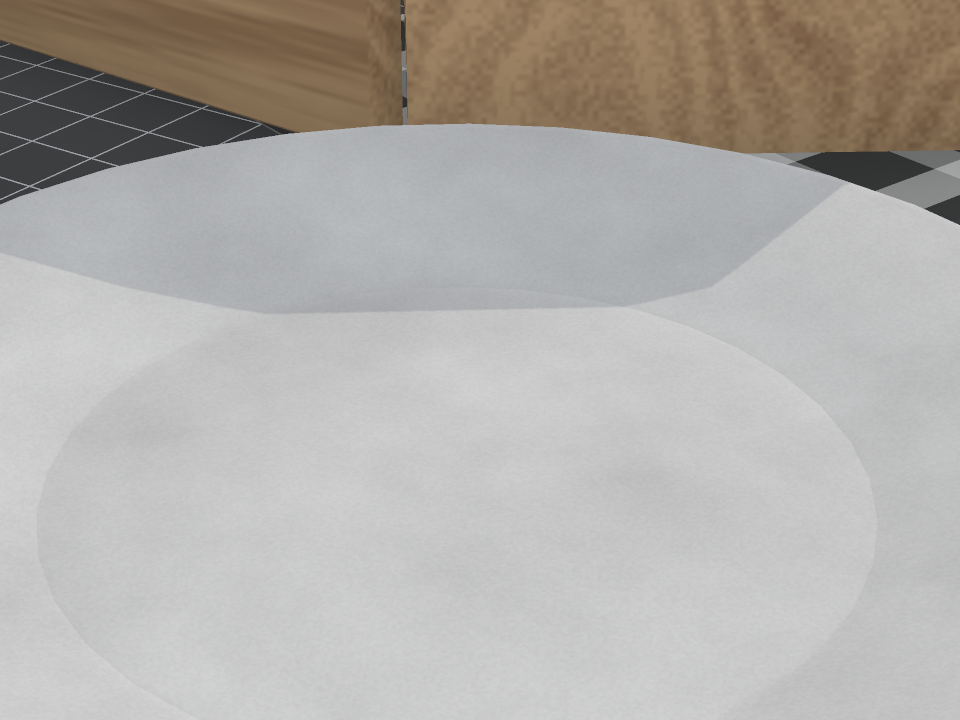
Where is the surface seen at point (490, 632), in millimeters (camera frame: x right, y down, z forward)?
(2, 44, 259)

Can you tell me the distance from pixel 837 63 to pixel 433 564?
0.221 metres

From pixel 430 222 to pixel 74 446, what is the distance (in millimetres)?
109

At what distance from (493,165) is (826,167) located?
10.1 centimetres

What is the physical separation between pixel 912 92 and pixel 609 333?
0.145 m

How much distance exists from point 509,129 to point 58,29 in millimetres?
172

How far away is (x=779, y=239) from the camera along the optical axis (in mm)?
363

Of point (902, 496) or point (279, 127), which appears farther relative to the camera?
point (279, 127)

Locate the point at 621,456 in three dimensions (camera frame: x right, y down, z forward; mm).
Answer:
(27, 18, 304)

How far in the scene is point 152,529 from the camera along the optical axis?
28.2 centimetres

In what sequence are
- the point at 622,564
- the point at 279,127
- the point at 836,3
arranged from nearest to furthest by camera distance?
the point at 622,564, the point at 836,3, the point at 279,127

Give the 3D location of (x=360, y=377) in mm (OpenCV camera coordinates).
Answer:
(-24, 4, 329)

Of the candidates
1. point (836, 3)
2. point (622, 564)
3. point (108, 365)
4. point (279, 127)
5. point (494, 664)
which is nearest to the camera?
point (494, 664)

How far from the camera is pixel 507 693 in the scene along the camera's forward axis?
0.246 meters

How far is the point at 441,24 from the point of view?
1.381ft

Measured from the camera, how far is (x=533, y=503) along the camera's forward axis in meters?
0.290

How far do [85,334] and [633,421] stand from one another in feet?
0.378

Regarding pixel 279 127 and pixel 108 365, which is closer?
pixel 108 365

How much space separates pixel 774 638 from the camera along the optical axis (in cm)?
25.8

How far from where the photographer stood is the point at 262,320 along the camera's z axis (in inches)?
13.76

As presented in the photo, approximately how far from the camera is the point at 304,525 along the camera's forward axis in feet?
0.931

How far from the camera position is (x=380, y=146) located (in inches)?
15.57
